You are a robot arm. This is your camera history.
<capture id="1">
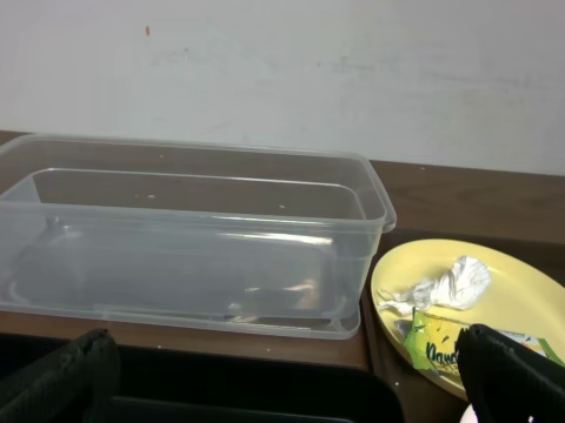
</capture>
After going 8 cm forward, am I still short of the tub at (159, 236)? yes
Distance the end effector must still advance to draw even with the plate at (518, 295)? 21.3 cm
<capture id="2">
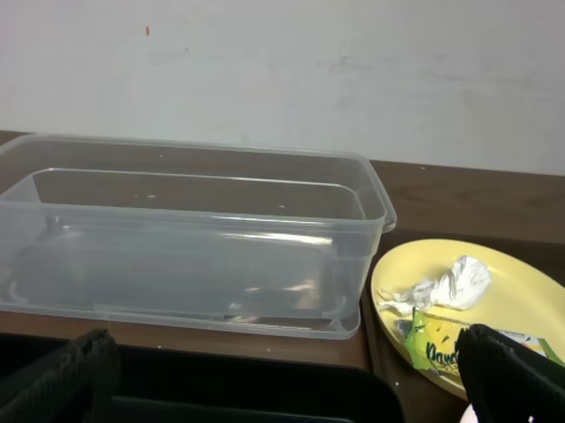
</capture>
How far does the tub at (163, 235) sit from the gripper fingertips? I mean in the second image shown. 18.9 cm
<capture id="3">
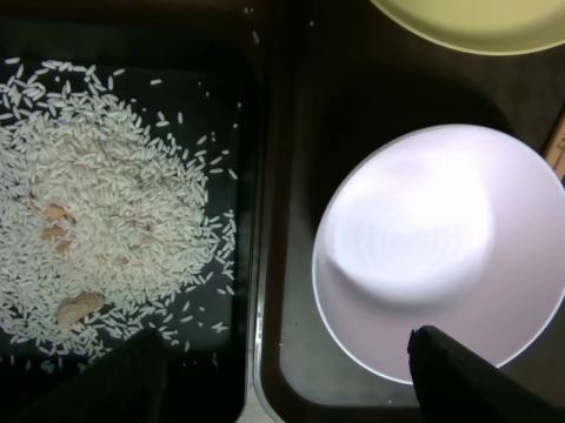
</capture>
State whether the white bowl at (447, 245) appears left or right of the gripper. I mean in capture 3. right
